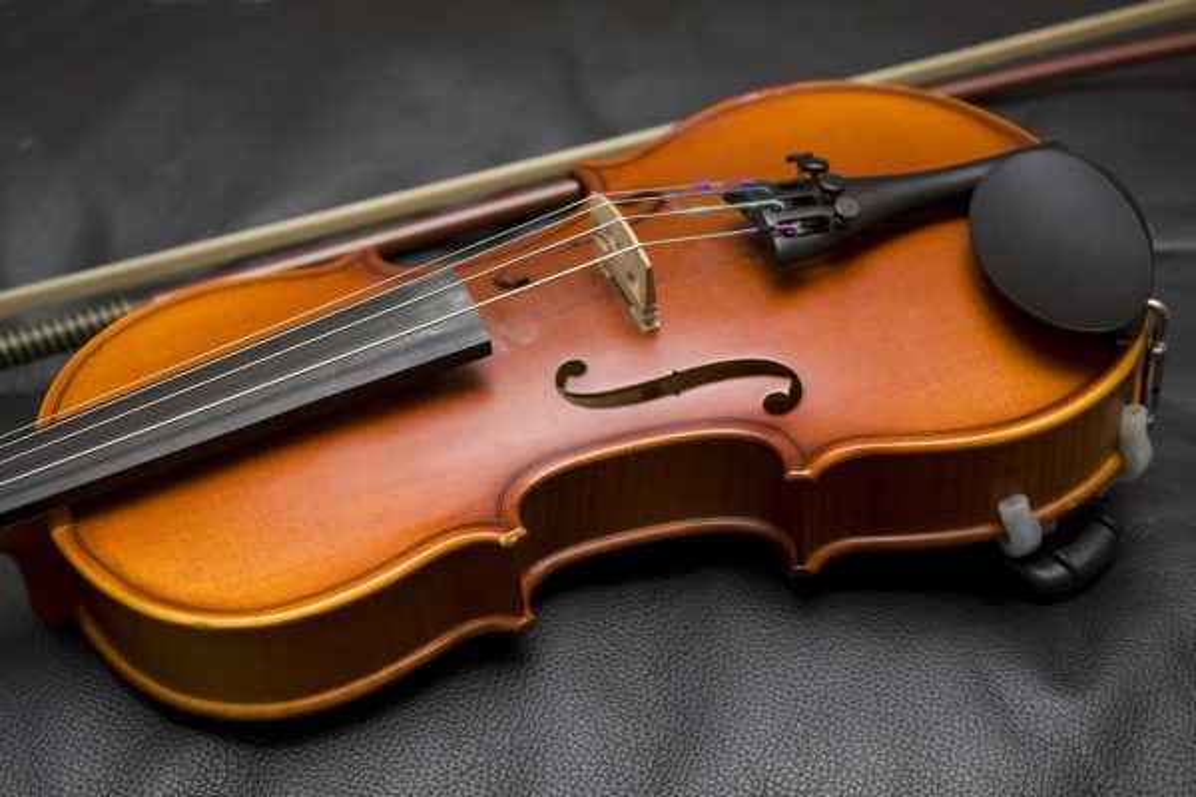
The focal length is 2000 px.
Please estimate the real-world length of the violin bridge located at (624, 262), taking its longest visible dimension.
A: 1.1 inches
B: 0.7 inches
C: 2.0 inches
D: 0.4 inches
C
